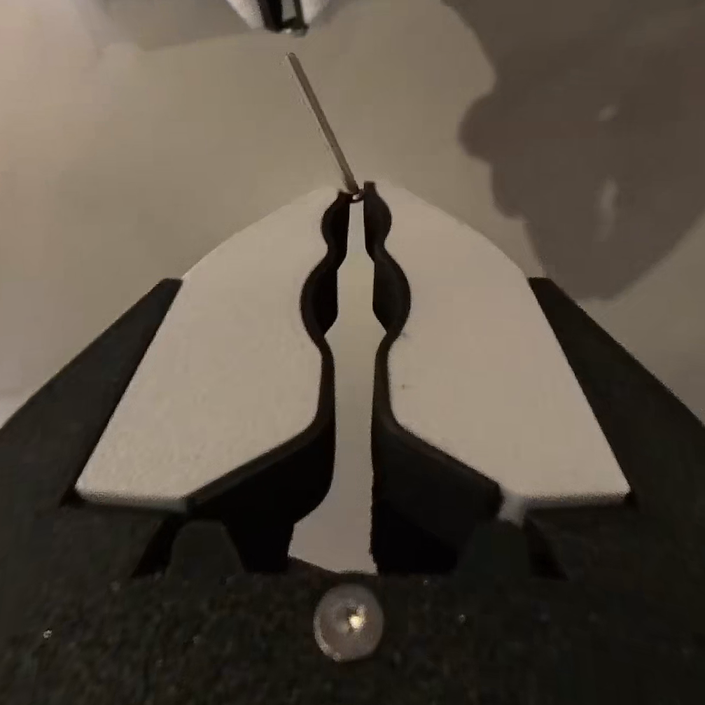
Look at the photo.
The surface at <548, 425> is at a depth of 2.9 inches.
Comparing how far the surface at <73, 264> and the surface at <524, 50> are from the camera, the farther is the surface at <73, 264>.
From where the picture was taken, the surface at <450, 548> is about 9.3 inches away.
From the look of it, the surface at <395, 379> is 3.1 inches from the camera.
The z-distance from the camera to the surface at <243, 113> is 10.9 inches.
The distance between the lens and the surface at <69, 704> is 2.0 inches.
The distance of the surface at <450, 548> from the surface at <395, 379> is about 6.8 inches.
